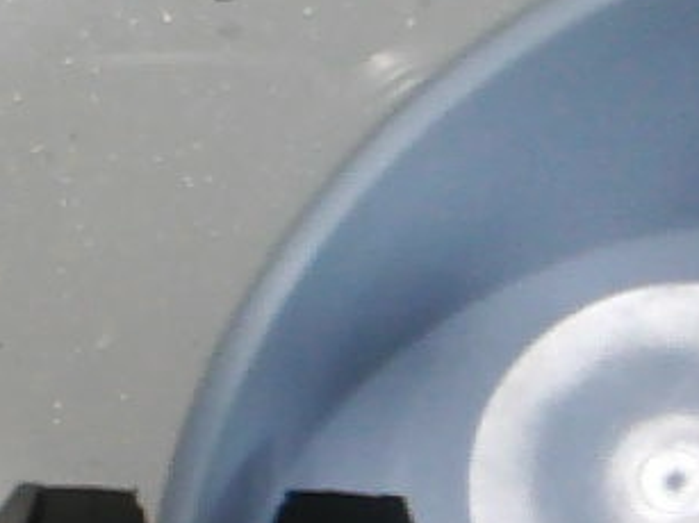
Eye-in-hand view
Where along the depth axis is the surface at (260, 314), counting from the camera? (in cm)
10 cm
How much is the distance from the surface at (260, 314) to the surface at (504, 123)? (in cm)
3 cm
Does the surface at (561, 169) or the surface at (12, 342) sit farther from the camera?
the surface at (12, 342)
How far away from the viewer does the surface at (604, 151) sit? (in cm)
12 cm
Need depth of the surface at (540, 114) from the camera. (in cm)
11 cm
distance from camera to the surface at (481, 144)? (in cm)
11 cm
